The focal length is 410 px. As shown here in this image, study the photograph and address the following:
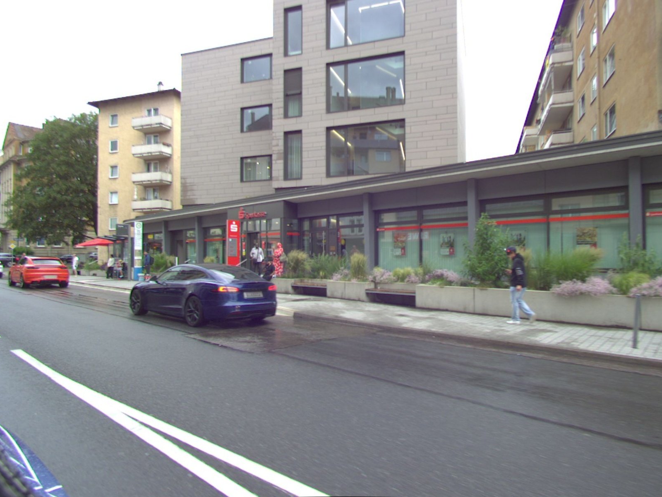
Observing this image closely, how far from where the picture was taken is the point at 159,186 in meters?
42.7

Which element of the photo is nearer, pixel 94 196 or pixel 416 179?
pixel 416 179

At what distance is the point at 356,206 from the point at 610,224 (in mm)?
10261

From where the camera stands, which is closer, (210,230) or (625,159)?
(625,159)

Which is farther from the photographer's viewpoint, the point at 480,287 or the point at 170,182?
the point at 170,182

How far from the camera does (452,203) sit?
1647 cm

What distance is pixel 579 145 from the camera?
1311 cm

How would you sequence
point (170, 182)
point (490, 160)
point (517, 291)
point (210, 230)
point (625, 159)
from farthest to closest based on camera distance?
point (170, 182) > point (210, 230) > point (490, 160) > point (625, 159) > point (517, 291)

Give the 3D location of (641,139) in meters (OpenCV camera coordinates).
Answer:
(8.70, -2.97, 11.23)

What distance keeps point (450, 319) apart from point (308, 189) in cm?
1463

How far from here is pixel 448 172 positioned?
15.2 meters

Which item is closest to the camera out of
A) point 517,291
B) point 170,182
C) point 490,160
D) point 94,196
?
point 517,291

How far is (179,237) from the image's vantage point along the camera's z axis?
3253 centimetres

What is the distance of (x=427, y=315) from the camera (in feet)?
36.6

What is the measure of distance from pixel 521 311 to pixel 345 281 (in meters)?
6.66

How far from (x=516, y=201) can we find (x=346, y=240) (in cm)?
1444

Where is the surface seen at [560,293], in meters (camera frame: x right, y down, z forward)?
(5.52, 1.06, 9.73)

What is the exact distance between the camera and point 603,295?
9121mm

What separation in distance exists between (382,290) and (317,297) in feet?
8.79

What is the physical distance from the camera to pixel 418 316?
11010 mm

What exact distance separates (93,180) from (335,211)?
3848 centimetres

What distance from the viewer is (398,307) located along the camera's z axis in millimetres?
13124

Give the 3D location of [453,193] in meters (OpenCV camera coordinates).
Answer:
(4.88, -2.12, 16.18)
